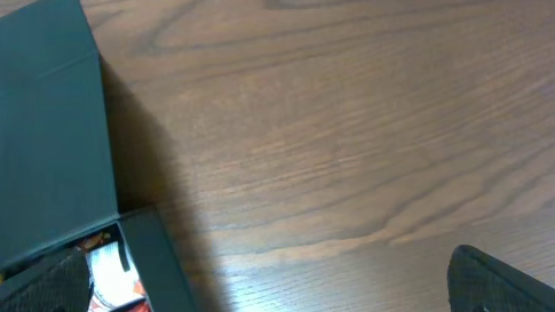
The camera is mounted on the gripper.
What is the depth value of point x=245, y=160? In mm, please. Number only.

363

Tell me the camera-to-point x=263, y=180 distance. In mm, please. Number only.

363

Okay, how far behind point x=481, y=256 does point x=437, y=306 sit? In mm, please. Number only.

273

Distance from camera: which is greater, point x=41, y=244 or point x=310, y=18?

point x=310, y=18

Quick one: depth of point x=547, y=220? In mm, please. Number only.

355

